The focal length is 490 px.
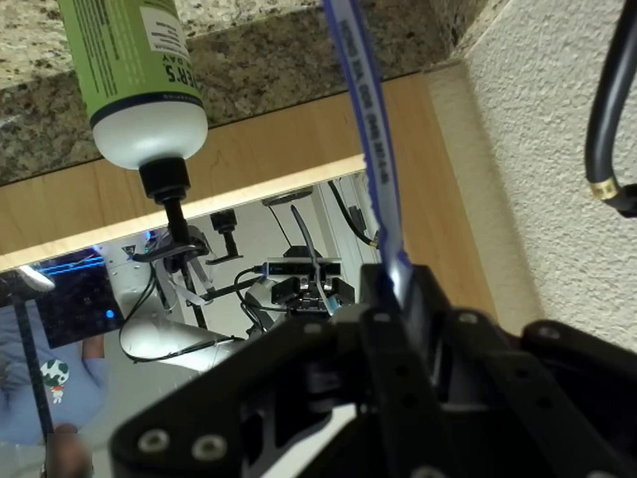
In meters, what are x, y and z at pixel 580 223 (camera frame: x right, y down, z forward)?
(0.178, -0.011, 0.333)

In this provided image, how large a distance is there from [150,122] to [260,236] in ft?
6.21

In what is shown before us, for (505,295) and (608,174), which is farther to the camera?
(505,295)

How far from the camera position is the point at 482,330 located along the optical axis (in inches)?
4.81

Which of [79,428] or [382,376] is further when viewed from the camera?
[79,428]

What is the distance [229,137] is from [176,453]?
0.35m

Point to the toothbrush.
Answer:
[371, 127]

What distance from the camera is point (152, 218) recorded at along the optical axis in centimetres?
41.2

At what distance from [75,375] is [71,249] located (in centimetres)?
206.6

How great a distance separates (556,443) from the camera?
76 millimetres

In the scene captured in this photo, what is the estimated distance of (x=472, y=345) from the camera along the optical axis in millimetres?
114

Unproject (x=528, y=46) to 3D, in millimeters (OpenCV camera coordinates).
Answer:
(143, -131, 334)

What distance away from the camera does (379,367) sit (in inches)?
3.85

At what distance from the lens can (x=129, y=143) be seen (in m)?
0.28

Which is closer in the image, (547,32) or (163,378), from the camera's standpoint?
(547,32)

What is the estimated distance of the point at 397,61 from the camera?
0.42 meters

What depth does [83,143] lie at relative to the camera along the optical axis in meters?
0.41

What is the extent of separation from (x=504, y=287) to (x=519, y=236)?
4.6cm
